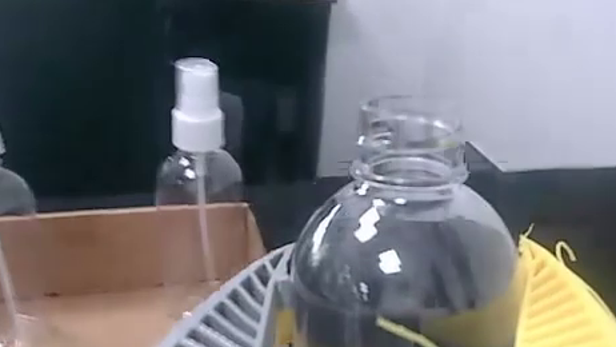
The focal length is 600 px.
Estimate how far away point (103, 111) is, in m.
0.617
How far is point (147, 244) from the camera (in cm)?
36.1
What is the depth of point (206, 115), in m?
0.299
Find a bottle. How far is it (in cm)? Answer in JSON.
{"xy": [408, 250], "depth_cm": 10.5}
